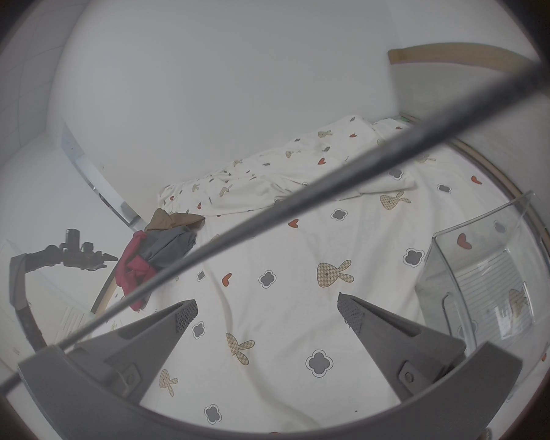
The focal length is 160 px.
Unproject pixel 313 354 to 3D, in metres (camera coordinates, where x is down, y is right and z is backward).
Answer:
(0.238, 0.071, -0.225)

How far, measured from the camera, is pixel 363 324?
0.068 m

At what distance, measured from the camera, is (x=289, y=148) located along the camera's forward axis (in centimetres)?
81.3

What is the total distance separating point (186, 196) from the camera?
1040mm

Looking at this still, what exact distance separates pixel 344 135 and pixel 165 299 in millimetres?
1064

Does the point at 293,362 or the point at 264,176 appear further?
the point at 264,176

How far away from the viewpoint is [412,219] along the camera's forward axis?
0.316 metres

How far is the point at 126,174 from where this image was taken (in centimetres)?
133.5

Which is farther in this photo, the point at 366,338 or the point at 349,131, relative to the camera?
the point at 349,131

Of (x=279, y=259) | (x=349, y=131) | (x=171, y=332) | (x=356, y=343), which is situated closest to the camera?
(x=171, y=332)

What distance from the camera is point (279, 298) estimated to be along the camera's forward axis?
0.335 meters

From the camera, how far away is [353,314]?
0.078 m

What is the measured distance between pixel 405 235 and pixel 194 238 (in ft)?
2.573

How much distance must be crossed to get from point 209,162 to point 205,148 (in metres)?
0.120

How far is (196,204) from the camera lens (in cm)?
95.1

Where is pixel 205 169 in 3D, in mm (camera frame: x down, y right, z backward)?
(-418, -567, -1207)

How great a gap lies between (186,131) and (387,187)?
1.282m

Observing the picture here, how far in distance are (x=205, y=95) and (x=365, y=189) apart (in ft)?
3.580

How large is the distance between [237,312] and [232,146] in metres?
1.054

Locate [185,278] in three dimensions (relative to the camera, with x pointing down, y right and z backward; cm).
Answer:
(22.1, -33.5, -52.1)

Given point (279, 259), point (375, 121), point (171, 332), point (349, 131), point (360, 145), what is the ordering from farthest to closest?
1. point (375, 121)
2. point (349, 131)
3. point (360, 145)
4. point (279, 259)
5. point (171, 332)

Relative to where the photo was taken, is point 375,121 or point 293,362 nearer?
point 293,362

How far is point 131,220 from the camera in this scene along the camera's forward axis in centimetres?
387.2
